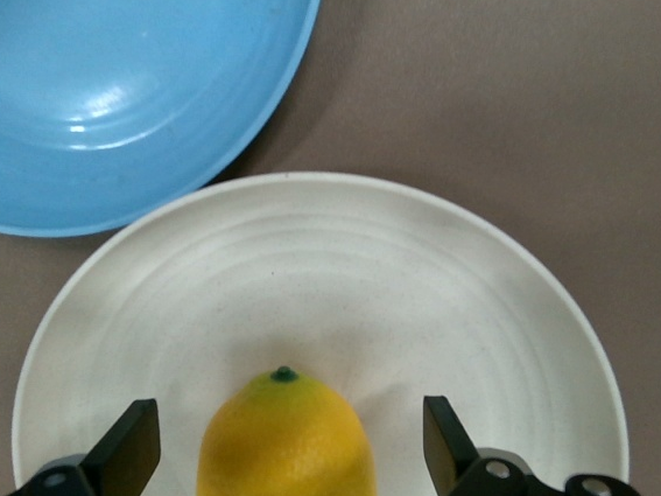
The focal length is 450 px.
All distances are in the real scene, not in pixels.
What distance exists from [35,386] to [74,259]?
0.168 ft

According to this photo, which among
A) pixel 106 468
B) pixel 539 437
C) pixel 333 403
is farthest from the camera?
pixel 539 437

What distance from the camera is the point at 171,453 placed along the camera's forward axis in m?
0.18

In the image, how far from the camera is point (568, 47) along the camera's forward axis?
0.16 m

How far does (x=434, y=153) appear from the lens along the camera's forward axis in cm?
17.1

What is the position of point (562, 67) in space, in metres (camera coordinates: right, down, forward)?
(0.084, -0.066, 0.163)

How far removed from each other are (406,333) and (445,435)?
5.1cm

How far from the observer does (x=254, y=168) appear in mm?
172

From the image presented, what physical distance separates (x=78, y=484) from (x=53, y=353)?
0.229 ft

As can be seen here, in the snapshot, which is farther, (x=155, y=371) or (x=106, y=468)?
(x=155, y=371)

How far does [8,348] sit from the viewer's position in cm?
19.1

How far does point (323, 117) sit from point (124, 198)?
0.08m

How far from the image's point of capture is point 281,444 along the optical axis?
133mm

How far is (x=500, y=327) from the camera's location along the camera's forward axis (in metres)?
0.16

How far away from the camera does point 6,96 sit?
0.531 ft

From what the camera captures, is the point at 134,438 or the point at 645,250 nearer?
the point at 134,438

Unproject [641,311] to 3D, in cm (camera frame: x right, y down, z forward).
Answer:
(12.3, 2.5, 18.0)

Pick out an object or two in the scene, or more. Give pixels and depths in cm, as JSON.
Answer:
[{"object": "lemon", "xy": [287, 447], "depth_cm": 13.2}]
